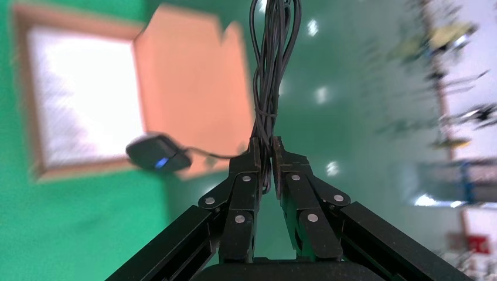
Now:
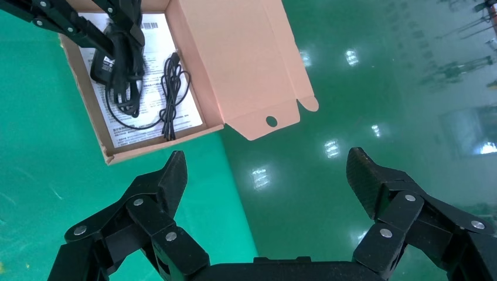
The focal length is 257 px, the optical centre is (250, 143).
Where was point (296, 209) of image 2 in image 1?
hidden
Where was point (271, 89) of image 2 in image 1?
[231, 122]
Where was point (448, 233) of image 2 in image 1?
on the gripper
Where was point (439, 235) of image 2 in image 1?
on the gripper
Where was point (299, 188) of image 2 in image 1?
hidden
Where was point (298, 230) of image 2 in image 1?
hidden
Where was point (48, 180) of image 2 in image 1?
out of view
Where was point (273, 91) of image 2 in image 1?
[233, 124]
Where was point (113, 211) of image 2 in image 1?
on the gripper
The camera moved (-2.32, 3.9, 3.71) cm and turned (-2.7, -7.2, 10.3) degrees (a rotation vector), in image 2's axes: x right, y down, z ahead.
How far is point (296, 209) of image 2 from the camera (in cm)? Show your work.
Same point in image 1: hidden, so can't triangulate
Depth ~ 57.1 cm
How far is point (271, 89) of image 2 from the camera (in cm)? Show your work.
Same point in image 1: (231, 122)
Lens distortion: small
With the camera's turn undone = (231, 122) rotated by (2.7, 7.2, -10.3) degrees = (259, 111)
Parallax in y = 111 - 89 = 22 px
Pixels from centre = 111 - 143 = -32 px
Depth = (focal length * move down - pixels from centre * move ahead) / parallax = (257 * 3.9 - (-32) * 3.71) / 22 = (1002.3 - (-118.72)) / 22 = 1121.02 / 22 = 51.0 cm
